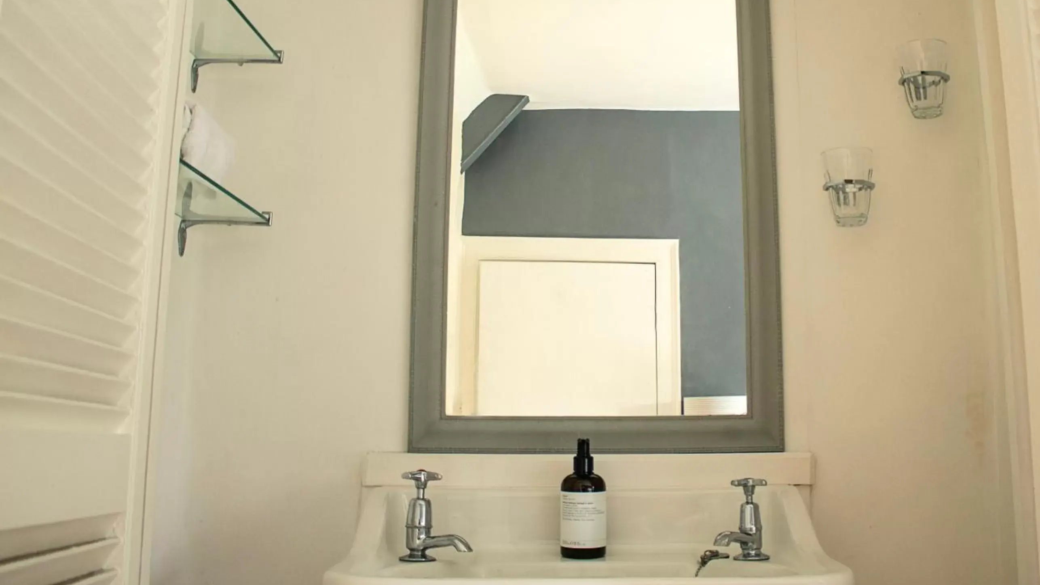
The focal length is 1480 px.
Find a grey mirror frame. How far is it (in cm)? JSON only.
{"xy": [753, 208], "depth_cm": 231.8}
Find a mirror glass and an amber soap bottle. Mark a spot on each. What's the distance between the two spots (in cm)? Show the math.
Mirror glass: at (597, 193), depth ≈ 231.6 cm
Amber soap bottle: at (584, 508), depth ≈ 211.0 cm
Difference across the image ≈ 45.4 cm
Depth difference = 231.6 - 211.0 = 20.6 cm
Straight-line distance = √(difference across the image² + depth difference²) = √(45.4² + 20.6²) = 49.9 cm
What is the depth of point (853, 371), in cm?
229.2
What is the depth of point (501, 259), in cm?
229.1
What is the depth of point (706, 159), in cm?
233.9
